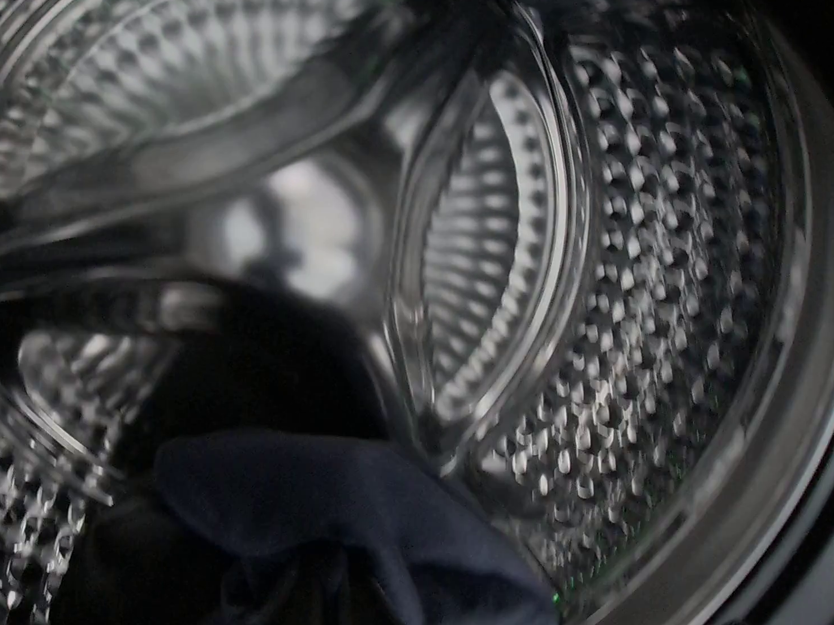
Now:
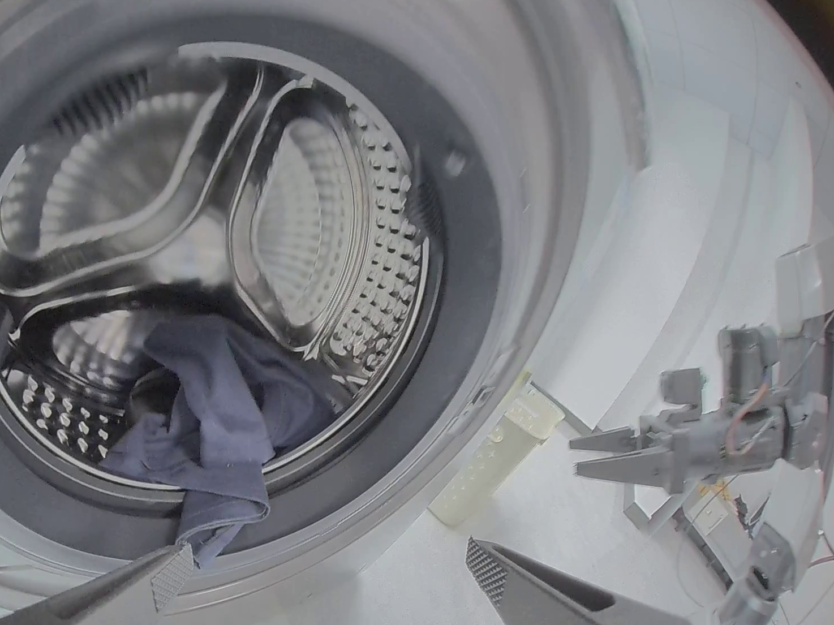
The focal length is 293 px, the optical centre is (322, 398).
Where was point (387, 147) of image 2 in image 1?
[637, 146]
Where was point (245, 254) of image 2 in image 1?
[412, 264]
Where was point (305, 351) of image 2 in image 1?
[445, 459]
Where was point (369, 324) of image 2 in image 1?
[574, 434]
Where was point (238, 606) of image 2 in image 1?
out of view
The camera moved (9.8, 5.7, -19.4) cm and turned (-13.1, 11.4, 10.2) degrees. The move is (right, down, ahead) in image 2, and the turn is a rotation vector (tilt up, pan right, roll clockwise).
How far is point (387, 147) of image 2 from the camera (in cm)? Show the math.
In image 1: (637, 146)
Lens distortion: too large to triangulate
Estimated depth ~ 28.4 cm
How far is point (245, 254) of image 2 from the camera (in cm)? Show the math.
In image 1: (412, 264)
Lens distortion: too large to triangulate
Estimated depth ~ 33.3 cm
